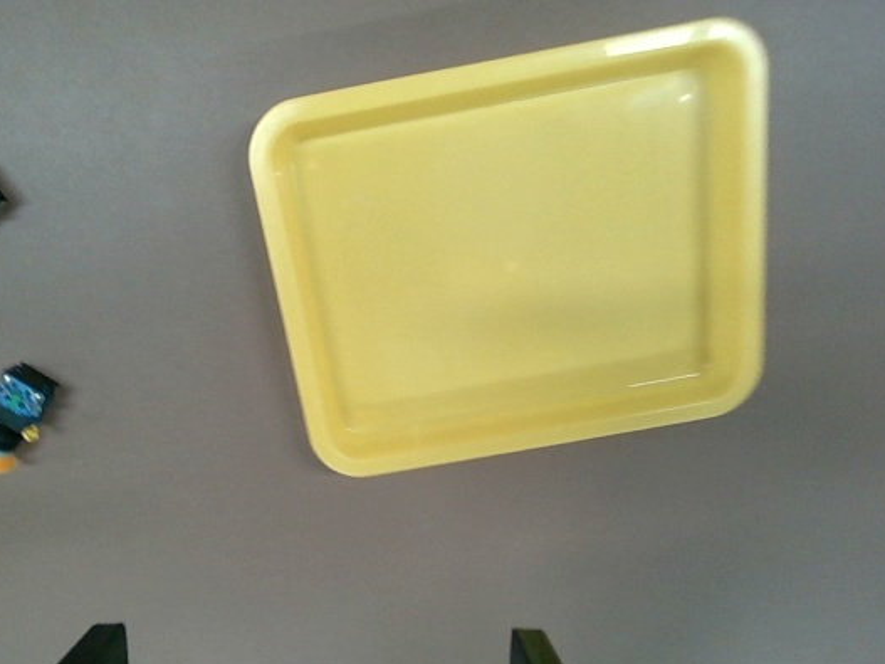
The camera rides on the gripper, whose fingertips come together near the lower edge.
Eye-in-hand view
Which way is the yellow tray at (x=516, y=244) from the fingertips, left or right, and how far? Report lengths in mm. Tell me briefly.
From here, 120 mm to the right.
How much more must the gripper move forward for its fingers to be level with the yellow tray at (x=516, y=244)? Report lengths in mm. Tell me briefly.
Around 320 mm forward.
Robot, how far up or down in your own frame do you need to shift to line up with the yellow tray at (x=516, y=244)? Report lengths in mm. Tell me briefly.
The yellow tray at (x=516, y=244) is 140 mm up.
